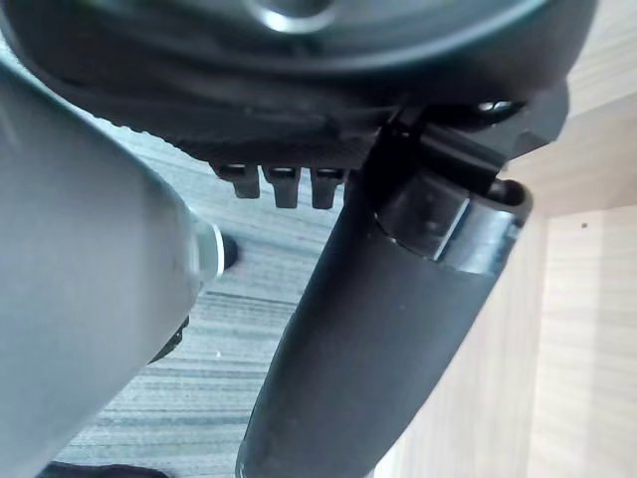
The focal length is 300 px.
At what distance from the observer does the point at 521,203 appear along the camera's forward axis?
53mm

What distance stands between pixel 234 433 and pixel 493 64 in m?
0.586

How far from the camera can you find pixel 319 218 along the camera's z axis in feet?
1.869

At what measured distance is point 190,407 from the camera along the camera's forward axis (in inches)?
18.58

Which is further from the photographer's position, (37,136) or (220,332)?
(220,332)

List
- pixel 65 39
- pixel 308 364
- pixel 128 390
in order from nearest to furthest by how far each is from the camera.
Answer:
pixel 65 39, pixel 308 364, pixel 128 390

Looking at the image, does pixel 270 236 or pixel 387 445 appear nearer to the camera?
pixel 387 445

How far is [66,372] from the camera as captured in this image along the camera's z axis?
0.070 m

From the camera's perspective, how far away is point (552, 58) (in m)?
0.042

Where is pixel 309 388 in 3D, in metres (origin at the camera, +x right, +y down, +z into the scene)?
(-0.004, 0.027, 0.061)

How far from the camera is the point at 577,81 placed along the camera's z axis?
0.334 m

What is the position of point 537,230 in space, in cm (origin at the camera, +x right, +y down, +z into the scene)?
(46.2, -5.2, 66.3)

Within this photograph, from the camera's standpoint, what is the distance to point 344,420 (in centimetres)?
6.2

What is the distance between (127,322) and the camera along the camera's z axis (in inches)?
3.68

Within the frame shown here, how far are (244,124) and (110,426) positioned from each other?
21.95 inches

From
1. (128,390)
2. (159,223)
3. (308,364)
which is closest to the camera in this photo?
(308,364)

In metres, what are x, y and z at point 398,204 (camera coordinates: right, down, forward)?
(0.011, -0.008, 0.049)

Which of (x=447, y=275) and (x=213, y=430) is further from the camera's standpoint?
(x=213, y=430)

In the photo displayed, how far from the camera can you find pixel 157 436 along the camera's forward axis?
454mm

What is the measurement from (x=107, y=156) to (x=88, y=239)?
0.082ft

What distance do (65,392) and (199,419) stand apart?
0.488 meters

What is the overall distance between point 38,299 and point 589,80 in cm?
48.4

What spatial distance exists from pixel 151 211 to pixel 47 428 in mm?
69
